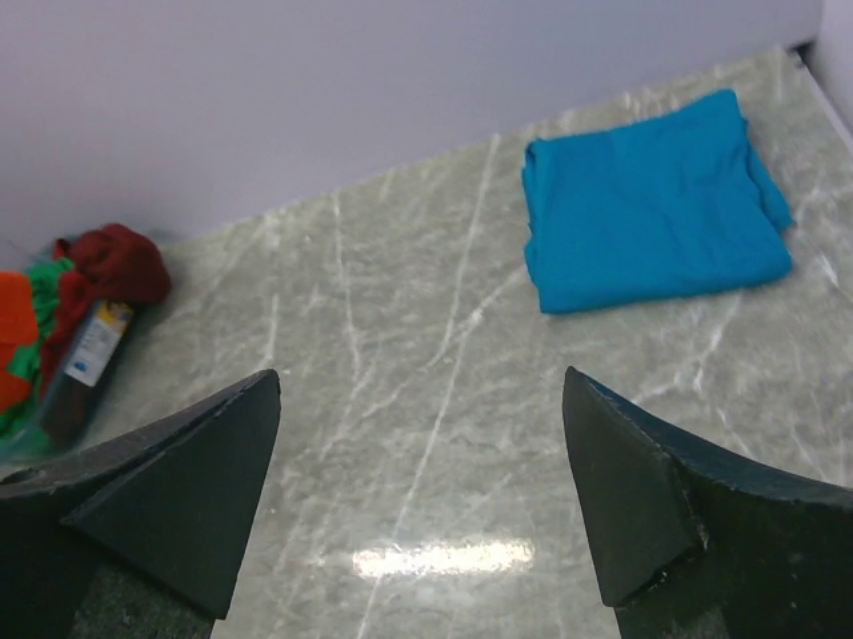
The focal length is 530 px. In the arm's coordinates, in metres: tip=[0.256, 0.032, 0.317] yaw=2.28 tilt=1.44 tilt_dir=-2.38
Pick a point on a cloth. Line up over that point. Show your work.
Cloth: pixel (661, 207)
Spot straight below the gripper: (598, 544)
Gap right in the image ≈ 0.107 m
Gap up in the image ≈ 0.283 m
Image right, in the arm's axes = (cos(yaw), sin(yaw)) = (cos(2.28), sin(2.28)) = (-0.651, 0.759)
Image up, in the arm's axes = (-sin(yaw), cos(yaw)) = (-0.759, -0.651)
Move = gap right · image right + gap up · image up = 0.107 · (-0.651, 0.759) + 0.283 · (-0.759, -0.651) = (-0.284, -0.103) m
Goal = tip + move = (0.256, 0.032) + (-0.284, -0.103) = (-0.028, -0.071) m
Length of the move = √((-0.284)² + (-0.103)²) = 0.302 m
Lined up already (within 0.02 m)? 0.302 ≥ 0.02, so no
